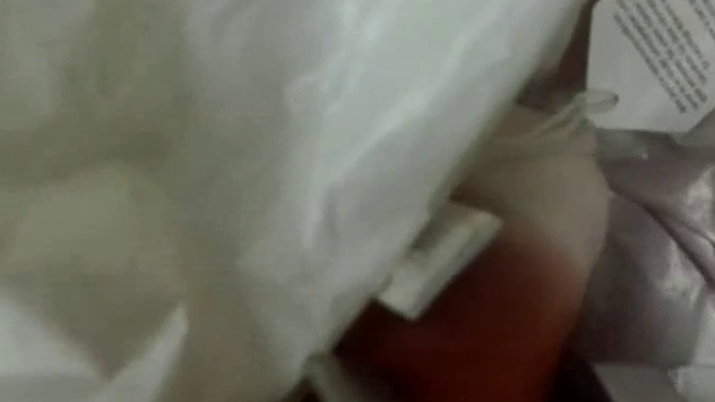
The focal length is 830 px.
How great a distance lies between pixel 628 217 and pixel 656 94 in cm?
2.6

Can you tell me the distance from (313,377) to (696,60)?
0.098m

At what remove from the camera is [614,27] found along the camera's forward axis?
162 millimetres

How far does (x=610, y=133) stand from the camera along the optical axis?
17.1cm

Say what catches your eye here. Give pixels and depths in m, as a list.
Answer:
- red stuffed toy (497, 327): 0.131 m

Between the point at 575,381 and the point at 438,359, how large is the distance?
0.028 meters

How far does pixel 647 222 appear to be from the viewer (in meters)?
0.176

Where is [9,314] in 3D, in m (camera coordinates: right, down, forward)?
(-0.045, 0.015, 0.104)

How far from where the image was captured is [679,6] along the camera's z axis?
0.161m

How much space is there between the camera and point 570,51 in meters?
0.164

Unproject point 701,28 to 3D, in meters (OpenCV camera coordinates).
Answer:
(0.064, -0.032, 0.163)

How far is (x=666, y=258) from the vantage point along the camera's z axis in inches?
6.96

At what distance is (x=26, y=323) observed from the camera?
0.341 feet

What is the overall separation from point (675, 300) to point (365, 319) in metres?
0.080

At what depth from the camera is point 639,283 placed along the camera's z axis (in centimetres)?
17.8
